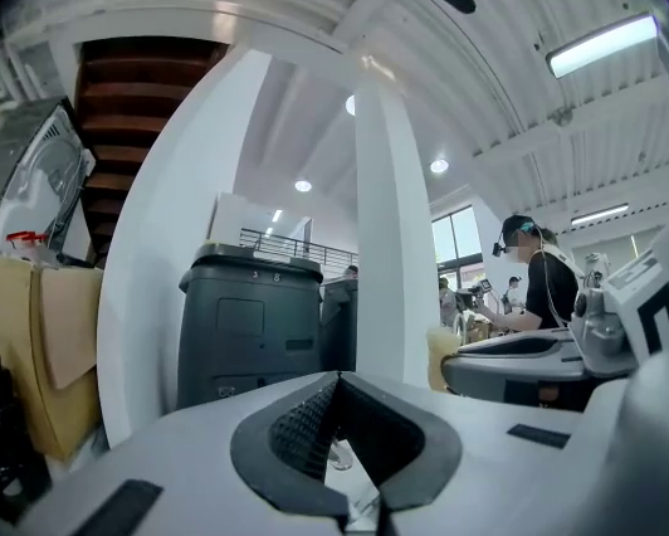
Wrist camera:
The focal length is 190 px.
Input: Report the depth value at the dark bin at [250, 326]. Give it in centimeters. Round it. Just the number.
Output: 62
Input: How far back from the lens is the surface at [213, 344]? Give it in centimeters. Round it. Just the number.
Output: 54
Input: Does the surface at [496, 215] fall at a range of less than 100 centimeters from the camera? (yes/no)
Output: No.
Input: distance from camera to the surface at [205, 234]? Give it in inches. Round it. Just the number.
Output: 58
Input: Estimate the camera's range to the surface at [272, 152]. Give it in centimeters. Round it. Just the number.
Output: 317
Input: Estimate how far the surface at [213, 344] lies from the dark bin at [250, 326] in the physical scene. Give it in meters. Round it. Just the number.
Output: 0.14
